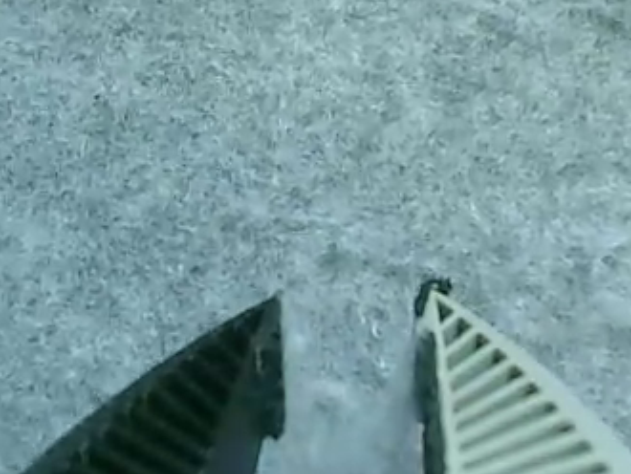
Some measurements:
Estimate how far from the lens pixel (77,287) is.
Roughly 173 mm.
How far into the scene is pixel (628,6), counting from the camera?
Roughly 171 mm.
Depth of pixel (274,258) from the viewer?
Roughly 170 mm.
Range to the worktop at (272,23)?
Roughly 179 mm.
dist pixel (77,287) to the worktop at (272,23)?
Roughly 67 mm.
